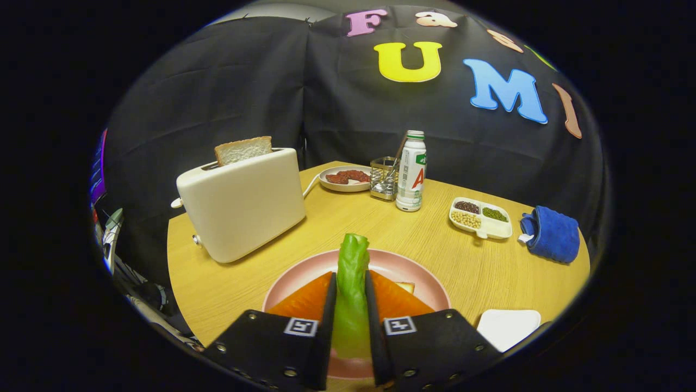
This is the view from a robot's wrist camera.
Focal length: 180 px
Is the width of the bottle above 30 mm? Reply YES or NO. YES
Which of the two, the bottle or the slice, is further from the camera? The bottle
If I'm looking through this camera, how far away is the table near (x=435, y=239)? Around 300 mm
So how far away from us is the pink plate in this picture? Around 202 mm
